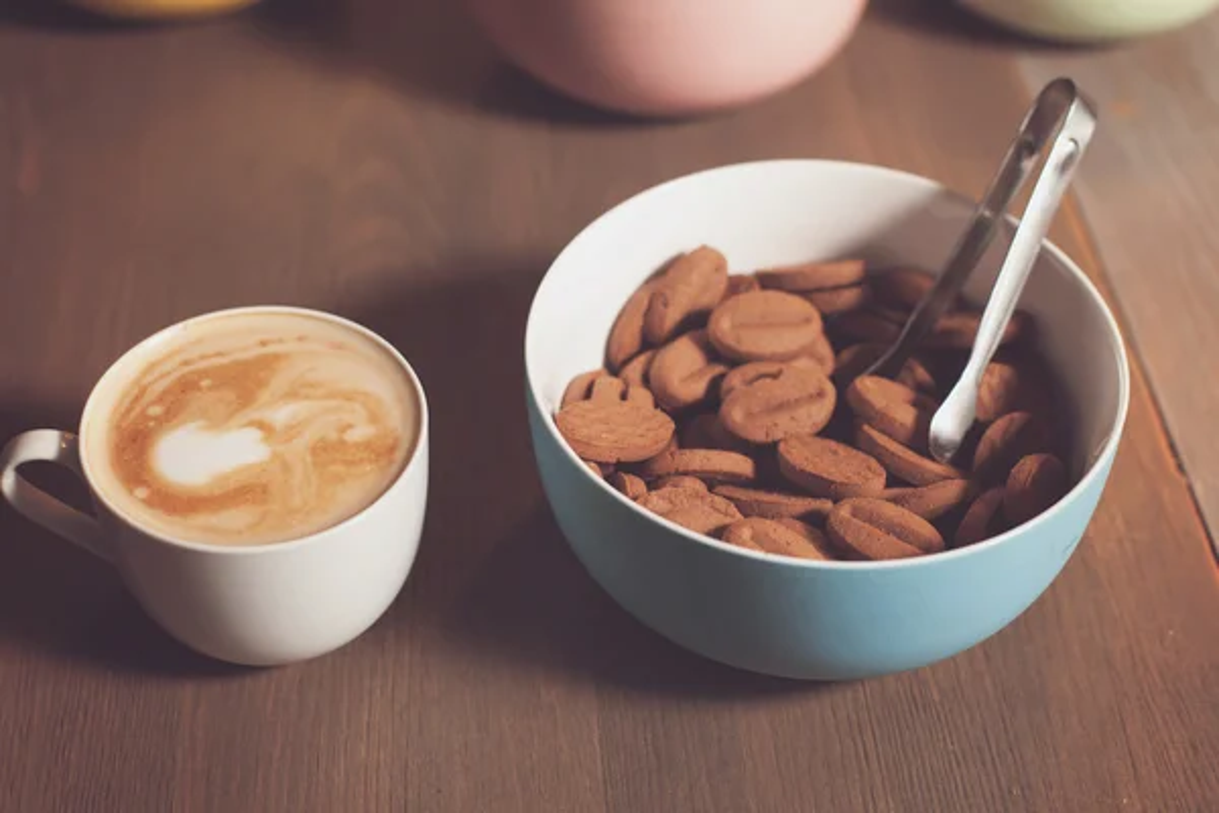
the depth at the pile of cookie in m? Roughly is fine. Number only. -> 0.55
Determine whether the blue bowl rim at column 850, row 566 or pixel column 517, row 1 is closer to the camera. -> blue bowl rim at column 850, row 566
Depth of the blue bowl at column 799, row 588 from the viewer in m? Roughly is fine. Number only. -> 0.48
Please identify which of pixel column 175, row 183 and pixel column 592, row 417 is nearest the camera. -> pixel column 592, row 417
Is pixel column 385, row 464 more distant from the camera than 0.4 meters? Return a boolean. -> true
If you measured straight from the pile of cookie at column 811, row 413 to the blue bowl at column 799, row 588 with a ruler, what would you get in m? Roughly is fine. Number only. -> 0.08
